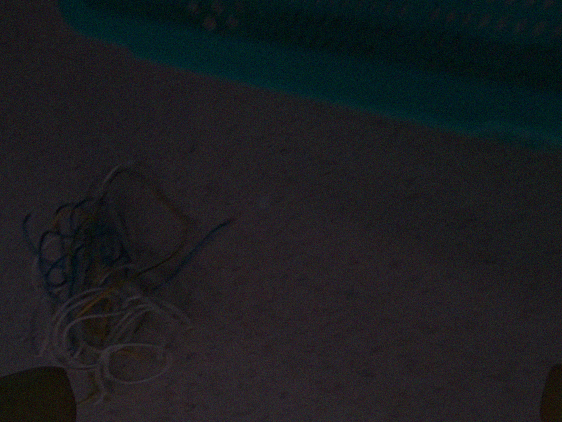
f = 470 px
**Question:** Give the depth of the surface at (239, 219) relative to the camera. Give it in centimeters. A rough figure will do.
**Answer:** About 27 cm.

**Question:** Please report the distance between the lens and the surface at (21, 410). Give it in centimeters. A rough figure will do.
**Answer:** About 8 cm.

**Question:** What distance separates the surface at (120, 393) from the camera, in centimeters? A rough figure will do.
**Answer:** About 27 cm.

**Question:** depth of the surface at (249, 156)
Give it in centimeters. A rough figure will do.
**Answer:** About 28 cm.

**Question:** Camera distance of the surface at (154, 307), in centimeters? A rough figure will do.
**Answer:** About 26 cm.

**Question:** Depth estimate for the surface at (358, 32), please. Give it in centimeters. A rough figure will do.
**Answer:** About 27 cm.

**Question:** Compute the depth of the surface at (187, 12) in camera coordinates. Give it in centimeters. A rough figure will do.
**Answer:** About 26 cm.

